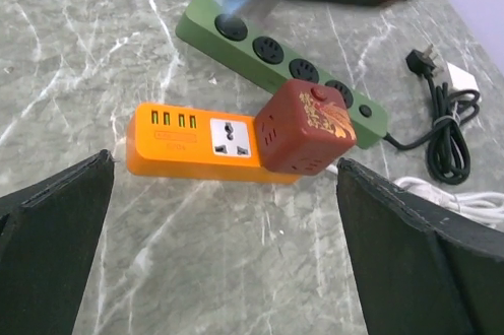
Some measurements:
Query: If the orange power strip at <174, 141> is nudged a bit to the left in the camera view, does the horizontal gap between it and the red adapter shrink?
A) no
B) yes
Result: A)
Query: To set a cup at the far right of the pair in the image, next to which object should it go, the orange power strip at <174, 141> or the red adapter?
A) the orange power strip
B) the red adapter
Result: B)
